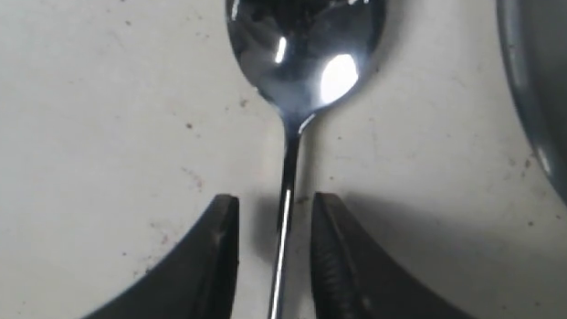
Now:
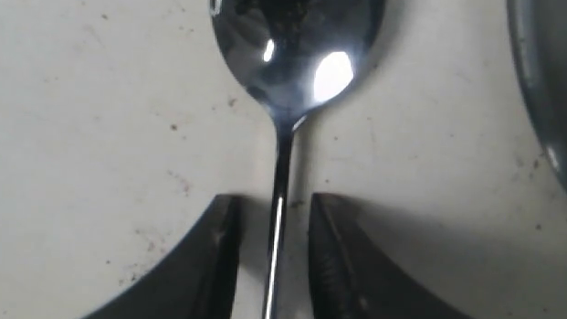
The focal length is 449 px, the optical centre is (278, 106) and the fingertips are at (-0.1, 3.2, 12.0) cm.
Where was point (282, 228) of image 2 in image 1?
[288, 221]
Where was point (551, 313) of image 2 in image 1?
[545, 308]
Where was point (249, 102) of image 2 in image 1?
[260, 103]
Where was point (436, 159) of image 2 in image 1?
[434, 158]
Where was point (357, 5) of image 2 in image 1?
[360, 14]
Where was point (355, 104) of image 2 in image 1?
[359, 105]
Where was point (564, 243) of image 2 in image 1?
[555, 239]
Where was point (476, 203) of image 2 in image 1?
[471, 200]
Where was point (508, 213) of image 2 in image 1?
[501, 210]
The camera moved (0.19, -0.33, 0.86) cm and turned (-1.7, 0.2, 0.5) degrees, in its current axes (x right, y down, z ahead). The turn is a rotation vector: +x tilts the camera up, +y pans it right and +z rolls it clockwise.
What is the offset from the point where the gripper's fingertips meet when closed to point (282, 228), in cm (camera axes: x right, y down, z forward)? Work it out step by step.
In image 1: (288, 221)
Lens distortion: small
With the camera's turn undone = (288, 221) rotated by (1.7, -0.2, -0.5) degrees = (287, 207)
Parallax in y = 207 - 228 = -21 px
Pixels from centre = 207 - 106 = 101 px
Depth = (focal length * move down - pixels from centre * move ahead) / parallax = (449 * (-0.33) - 101 * 0.86) / (-21) = (-148.17 - 86.86) / (-21) = -235.03 / (-21) = 11.2 cm
Right of the camera = (x - centre x) * depth / focal length = (282 - 278) * 11.2 / 449 = 0.1 cm
Down from the camera = (y - centre y) * depth / focal length = (228 - 106) * 11.2 / 449 = 3.0 cm
From the fingertips = (right, down, depth) - fingertips = (0.1, 3.0, 11.2) - (-0.1, 3.2, 12.0) = (0.2, -0.2, -0.8) cm
Between the fingers? yes
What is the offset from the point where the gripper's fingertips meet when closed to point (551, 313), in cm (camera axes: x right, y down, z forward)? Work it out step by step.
In image 1: (545, 308)
Lens distortion: small
With the camera's turn undone = (545, 308) rotated by (1.7, -0.2, -0.5) degrees = (541, 290)
Parallax in y = 290 - 313 = -23 px
Pixels from centre = 290 - 106 = 184 px
Depth = (focal length * move down - pixels from centre * move ahead) / parallax = (449 * (-0.33) - 184 * 0.86) / (-23) = (-148.17 - 158.24) / (-23) = -306.41 / (-23) = 13.3 cm
Right of the camera = (x - centre x) * depth / focal length = (551 - 278) * 13.3 / 449 = 8.1 cm
Down from the camera = (y - centre y) * depth / focal length = (313 - 106) * 13.3 / 449 = 6.1 cm
From the fingertips = (right, down, depth) - fingertips = (8.1, 6.1, 13.3) - (-0.1, 3.2, 12.0) = (8.2, 2.9, 1.3) cm
Between the fingers? no
